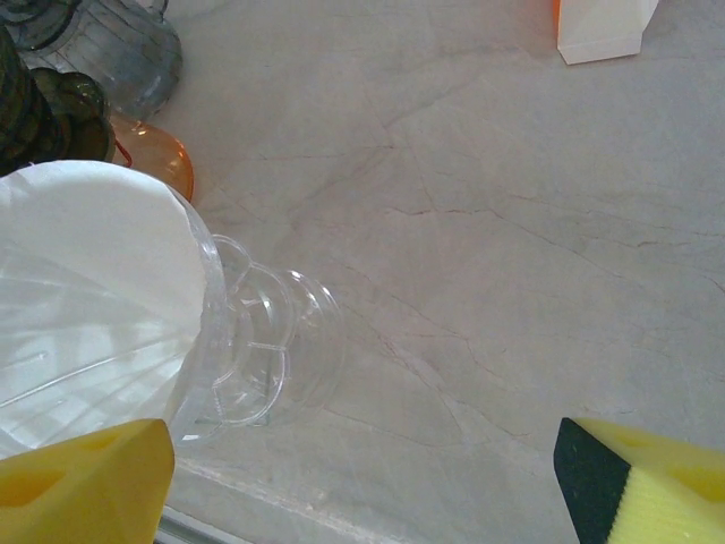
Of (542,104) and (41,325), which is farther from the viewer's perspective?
(542,104)

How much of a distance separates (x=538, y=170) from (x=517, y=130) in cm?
3.2

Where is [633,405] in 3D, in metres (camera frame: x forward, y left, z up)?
(0.254, -0.159, -0.076)

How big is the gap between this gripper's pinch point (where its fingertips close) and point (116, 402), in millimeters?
119

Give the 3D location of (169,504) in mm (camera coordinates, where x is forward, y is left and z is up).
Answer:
(297, 126, -156)

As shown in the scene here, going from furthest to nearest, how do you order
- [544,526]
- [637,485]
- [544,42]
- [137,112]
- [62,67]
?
[137,112]
[544,42]
[62,67]
[544,526]
[637,485]

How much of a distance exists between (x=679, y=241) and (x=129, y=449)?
30.5 centimetres

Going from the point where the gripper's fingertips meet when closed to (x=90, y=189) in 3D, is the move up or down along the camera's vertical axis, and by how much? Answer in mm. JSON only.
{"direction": "up", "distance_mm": 61}

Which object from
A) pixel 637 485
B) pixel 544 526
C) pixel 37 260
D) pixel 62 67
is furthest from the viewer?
pixel 62 67

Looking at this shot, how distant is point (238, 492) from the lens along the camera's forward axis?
0.289 m

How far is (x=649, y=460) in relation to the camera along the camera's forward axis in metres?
0.070

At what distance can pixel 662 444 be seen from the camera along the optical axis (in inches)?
2.99

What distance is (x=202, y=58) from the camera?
0.368 metres

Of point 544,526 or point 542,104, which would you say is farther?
point 542,104

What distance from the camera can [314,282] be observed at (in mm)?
309

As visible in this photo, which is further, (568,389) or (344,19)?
(344,19)

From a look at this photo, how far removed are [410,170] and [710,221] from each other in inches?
7.31

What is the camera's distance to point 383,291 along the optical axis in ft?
0.976

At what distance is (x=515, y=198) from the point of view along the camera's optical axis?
292mm

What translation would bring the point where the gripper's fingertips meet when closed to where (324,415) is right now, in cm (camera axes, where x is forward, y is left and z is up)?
(19.6, 2.3, -5.7)

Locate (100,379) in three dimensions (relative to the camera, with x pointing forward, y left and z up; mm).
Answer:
(166, 97, -40)

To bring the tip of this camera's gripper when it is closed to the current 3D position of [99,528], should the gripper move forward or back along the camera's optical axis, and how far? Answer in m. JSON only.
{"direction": "back", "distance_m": 0.024}

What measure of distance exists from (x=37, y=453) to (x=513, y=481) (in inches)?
9.91

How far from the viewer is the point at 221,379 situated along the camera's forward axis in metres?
0.307

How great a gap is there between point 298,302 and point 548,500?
0.638 feet

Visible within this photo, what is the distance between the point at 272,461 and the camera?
0.948 feet

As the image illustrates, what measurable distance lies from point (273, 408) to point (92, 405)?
146 millimetres
